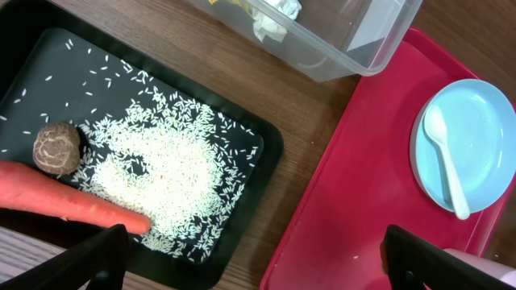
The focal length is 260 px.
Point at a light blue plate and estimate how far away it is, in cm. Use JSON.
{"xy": [477, 109], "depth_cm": 38.0}
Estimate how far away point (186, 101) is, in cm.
28.3
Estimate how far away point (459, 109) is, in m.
0.371
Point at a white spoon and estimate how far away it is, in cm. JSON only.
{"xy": [434, 120], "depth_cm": 35.5}
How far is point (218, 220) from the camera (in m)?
0.297
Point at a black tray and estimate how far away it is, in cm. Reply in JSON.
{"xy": [174, 272], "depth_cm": 28.0}
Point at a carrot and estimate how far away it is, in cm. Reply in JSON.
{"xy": [33, 193], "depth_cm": 22.5}
